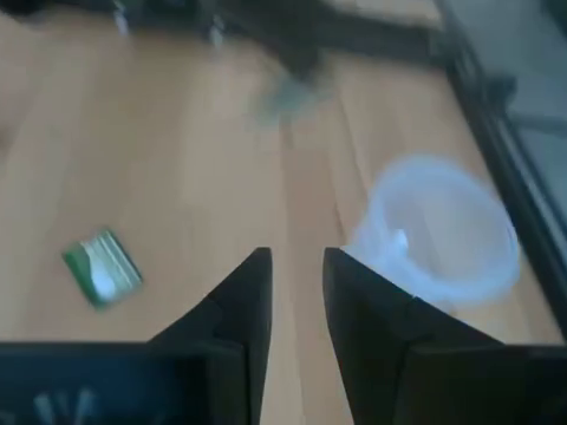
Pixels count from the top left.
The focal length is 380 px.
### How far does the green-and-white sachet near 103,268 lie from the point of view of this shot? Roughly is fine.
28cm

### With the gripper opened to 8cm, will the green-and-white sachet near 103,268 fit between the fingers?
yes

